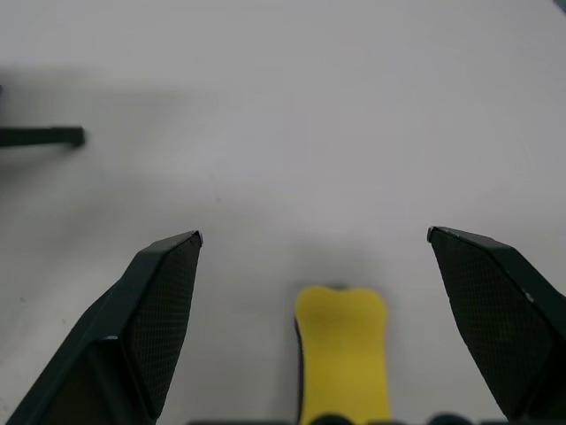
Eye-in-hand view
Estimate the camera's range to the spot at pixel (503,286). Depth: 6.9 centimetres.
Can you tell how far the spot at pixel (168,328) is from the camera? Somewhere near 7.5 centimetres.
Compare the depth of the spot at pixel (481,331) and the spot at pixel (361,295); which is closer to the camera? The spot at pixel (481,331) is the nearer one.
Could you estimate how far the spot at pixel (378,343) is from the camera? It's 14.1 centimetres away.
